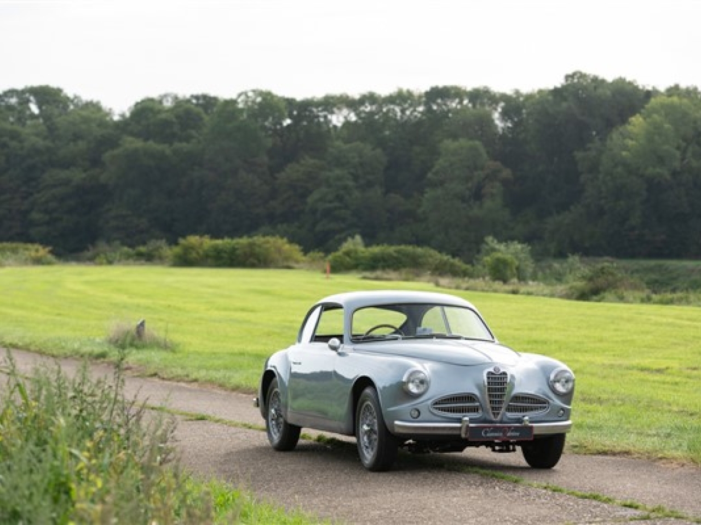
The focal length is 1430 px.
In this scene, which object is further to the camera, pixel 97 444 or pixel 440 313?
pixel 440 313

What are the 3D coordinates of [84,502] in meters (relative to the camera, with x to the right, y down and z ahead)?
(-1.06, 0.96, 5.70)

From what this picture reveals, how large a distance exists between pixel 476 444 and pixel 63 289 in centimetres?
5157

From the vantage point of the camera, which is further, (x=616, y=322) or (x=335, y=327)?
(x=616, y=322)

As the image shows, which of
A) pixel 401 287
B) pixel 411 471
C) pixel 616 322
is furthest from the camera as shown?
pixel 401 287

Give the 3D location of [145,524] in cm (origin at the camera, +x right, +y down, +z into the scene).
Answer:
(-90, 115, 629)

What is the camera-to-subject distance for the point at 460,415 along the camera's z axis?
1281cm

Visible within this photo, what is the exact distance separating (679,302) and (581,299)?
4219 mm

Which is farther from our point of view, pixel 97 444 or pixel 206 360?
pixel 206 360

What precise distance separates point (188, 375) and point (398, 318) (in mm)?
11196

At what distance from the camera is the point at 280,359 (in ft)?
51.0

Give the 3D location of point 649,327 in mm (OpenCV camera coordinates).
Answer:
(8115, 1760, 38781)

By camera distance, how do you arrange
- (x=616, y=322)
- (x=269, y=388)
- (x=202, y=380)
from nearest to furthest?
(x=269, y=388)
(x=202, y=380)
(x=616, y=322)

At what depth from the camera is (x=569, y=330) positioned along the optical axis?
3828 centimetres

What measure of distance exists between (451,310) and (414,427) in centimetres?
247

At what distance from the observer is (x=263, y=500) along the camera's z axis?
11.2m

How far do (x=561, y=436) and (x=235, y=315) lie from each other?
114 ft

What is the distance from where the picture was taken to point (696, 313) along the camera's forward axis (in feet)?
146

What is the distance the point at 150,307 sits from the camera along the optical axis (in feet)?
169

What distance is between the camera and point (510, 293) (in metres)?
57.9

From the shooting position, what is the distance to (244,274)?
7625 cm

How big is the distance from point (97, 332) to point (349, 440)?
24.4 m

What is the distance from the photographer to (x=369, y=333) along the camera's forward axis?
14453mm
